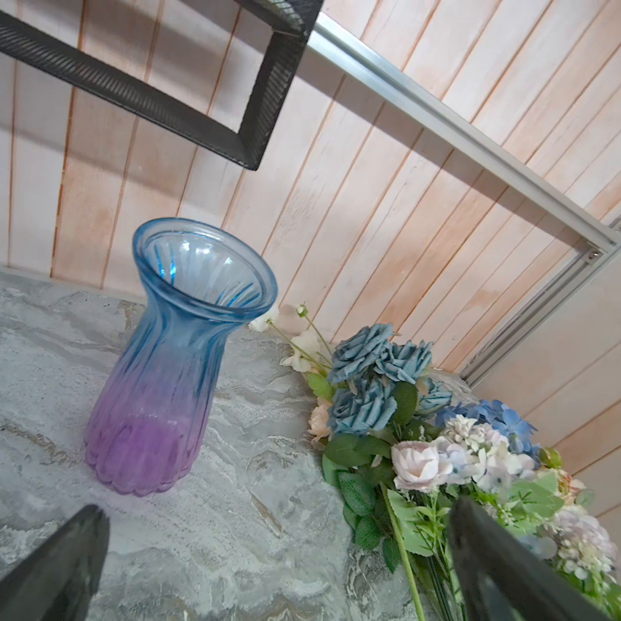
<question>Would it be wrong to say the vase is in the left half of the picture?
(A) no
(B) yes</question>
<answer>A</answer>
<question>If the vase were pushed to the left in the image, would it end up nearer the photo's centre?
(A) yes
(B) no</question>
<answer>B</answer>
